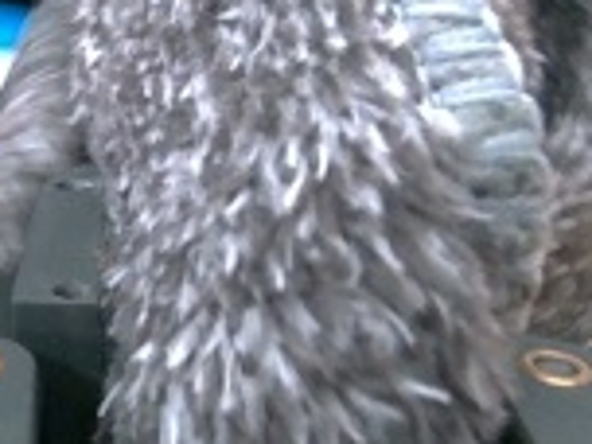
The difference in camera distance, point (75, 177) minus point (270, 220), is 25 mm.
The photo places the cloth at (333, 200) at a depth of 68 mm.
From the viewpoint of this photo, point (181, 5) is 86 mm away.
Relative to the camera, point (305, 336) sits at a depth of 66 mm.
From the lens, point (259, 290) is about 68 mm away.
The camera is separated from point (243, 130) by 75 mm.
